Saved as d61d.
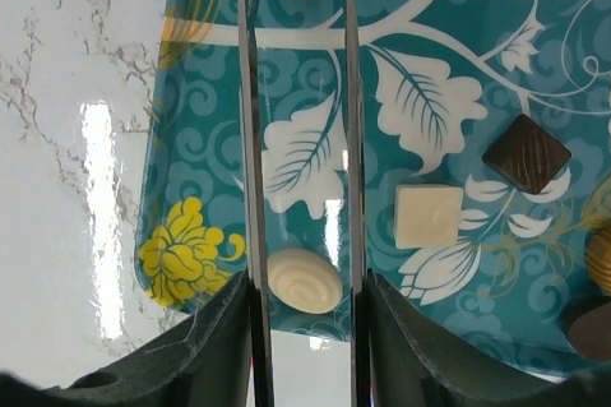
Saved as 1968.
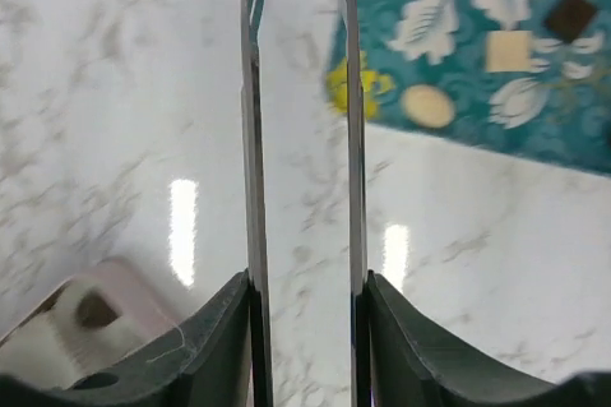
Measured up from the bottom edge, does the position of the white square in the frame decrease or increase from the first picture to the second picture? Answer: increase
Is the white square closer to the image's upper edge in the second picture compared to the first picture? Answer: yes
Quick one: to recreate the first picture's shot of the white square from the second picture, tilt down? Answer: no
